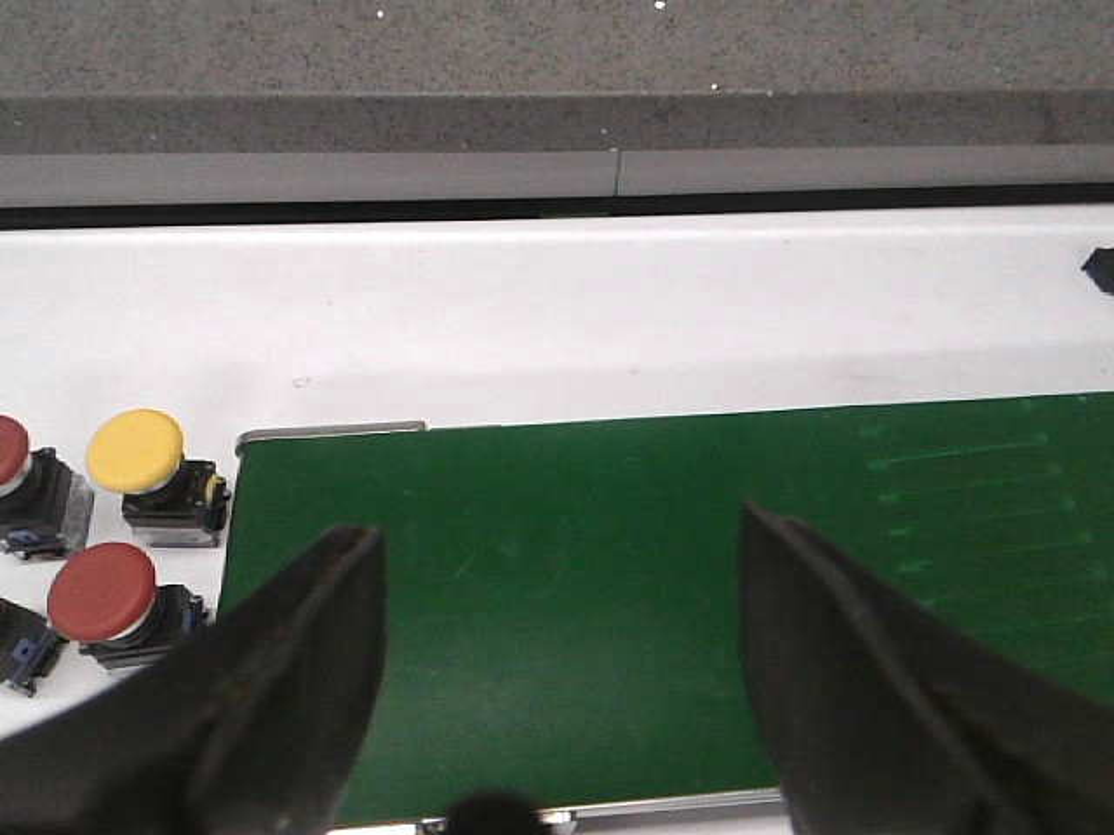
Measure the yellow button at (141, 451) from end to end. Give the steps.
Actual size ≈ 3.7 cm
Edge pixels: (87, 451), (181, 451)
Size in the image = 181 - 87 = 94 px
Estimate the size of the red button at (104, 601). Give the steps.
Actual size ≈ 3.6 cm
Edge pixels: (87, 549), (116, 636)
Size in the image = sqrt((116 - 87)^2 + (636 - 549)^2) = 92 px
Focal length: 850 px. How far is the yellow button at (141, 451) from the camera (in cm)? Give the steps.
Distance from the camera = focal length * actual size / size in the image = 850 * 3.7 / 94 = 33.5 cm
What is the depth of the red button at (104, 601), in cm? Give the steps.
Distance from the camera = focal length * actual size / size in the image = 850 * 3.6 / 92 = 33.3 cm
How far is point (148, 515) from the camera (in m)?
0.375
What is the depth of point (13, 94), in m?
0.435
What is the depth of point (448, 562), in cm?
33.3
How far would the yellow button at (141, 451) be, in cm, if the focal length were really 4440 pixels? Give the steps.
Distance from the camera = focal length * actual size / size in the image = 4440 * 3.7 / 94 = 174.8 cm
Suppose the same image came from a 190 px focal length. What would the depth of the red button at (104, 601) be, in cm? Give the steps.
Distance from the camera = focal length * actual size / size in the image = 190 * 3.6 / 92 = 7.4 cm
